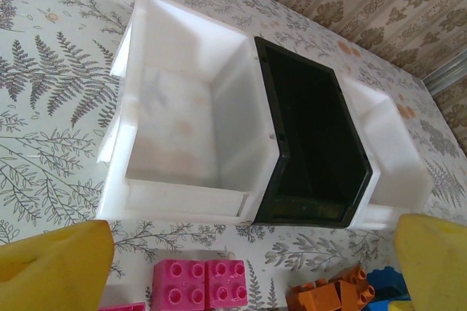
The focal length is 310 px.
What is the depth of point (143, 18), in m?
0.25
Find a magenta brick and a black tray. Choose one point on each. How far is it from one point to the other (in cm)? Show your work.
Magenta brick: pixel (200, 282), depth ≈ 22.0 cm
Black tray: pixel (309, 134), depth ≈ 38.4 cm
Offset in the image plane ≈ 14.5 cm
Depth offset = 38.4 − 22.0 = 16.4 cm
Distance = √(offset in the image plane² + depth offset²) = √(14.5² + 16.4²) = 21.9 cm
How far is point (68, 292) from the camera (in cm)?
7.3
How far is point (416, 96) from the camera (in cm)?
76.4
